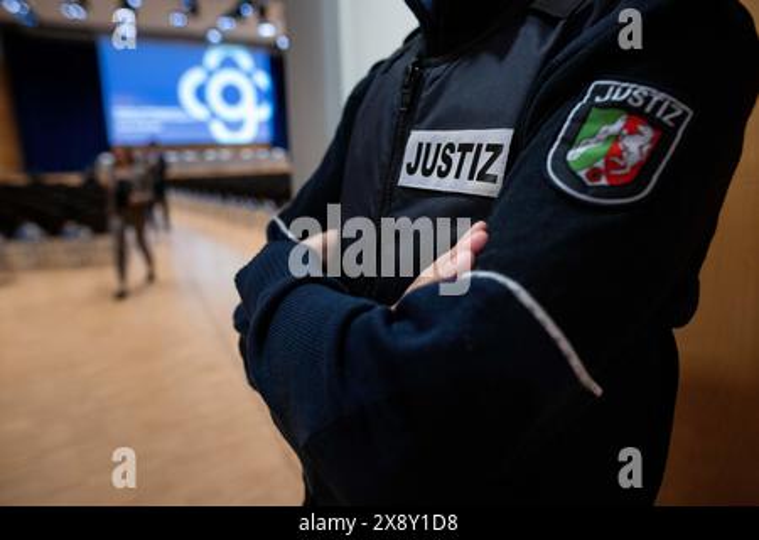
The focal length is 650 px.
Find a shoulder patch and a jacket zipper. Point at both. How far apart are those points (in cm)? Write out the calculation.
Shoulder patch: at (618, 142), depth ≈ 43.3 cm
Jacket zipper: at (398, 144), depth ≈ 60.1 cm
Gap across the image ≈ 14.4 cm
Depth gap = 60.1 − 43.3 = 16.8 cm
Straight-line distance = √(gap across the image² + depth gap²) = √(14.4² + 16.8²) = 22.1 cm
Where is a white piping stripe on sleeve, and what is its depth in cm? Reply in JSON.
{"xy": [545, 326], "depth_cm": 41.5}
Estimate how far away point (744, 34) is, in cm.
44.4
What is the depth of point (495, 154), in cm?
51.4
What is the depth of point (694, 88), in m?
0.43
